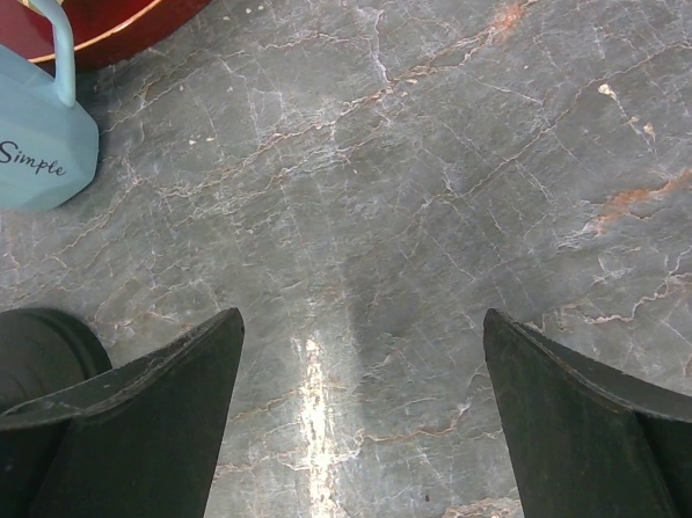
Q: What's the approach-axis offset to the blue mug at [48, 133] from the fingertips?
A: 99 mm.
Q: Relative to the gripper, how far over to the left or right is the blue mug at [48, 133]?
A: Left 147 mm.
